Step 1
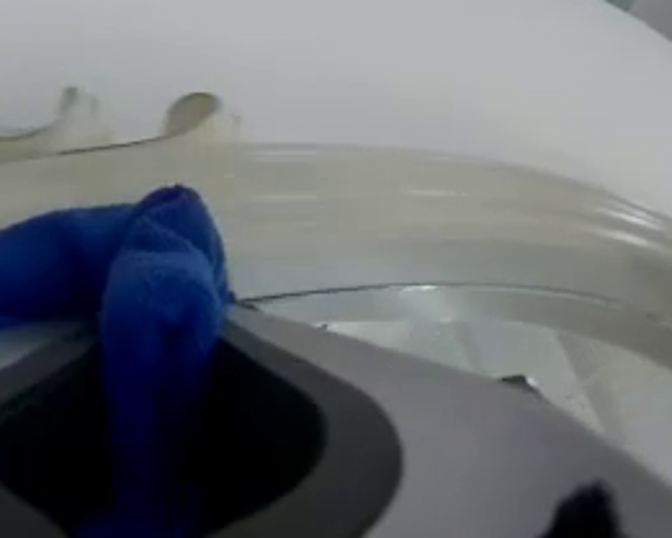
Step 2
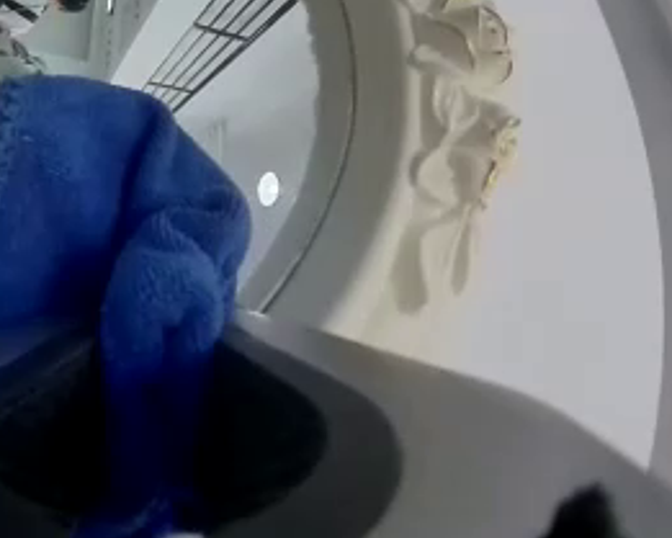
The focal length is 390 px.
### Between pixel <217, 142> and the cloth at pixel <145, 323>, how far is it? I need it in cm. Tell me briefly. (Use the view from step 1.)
About 8.1cm apart.

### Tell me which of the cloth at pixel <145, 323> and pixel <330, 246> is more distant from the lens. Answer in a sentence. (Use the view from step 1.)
Pixel <330, 246> is the farther one.

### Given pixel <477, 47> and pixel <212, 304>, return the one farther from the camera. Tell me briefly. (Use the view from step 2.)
Probably pixel <477, 47>.

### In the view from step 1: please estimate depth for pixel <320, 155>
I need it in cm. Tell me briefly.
15.2cm from the camera.

